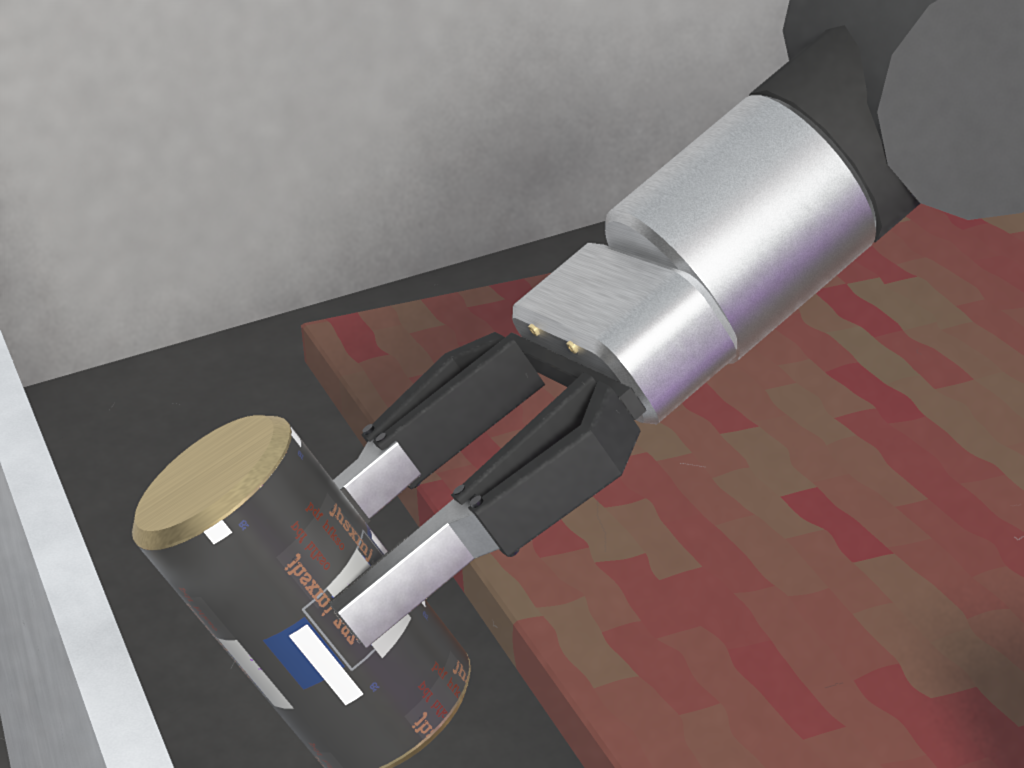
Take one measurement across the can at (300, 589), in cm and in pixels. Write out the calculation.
Actual size: about 13.3 cm
Edge pixels: (185, 451), (428, 743)
Apparent size = sqrt((428 - 185)^2 + (743 - 451)^2) = 380 px
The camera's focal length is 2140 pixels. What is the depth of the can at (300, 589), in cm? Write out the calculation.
Distance from the camera = focal length * actual size / apparent size = 2140 * 13.3 / 380 = 74.9 cm
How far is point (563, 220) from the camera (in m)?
3.71
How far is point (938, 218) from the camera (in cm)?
148.9
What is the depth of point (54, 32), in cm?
310.9
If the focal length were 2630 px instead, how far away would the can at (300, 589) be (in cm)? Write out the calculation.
Distance from the camera = focal length * actual size / apparent size = 2630 * 13.3 / 380 = 92.0 cm
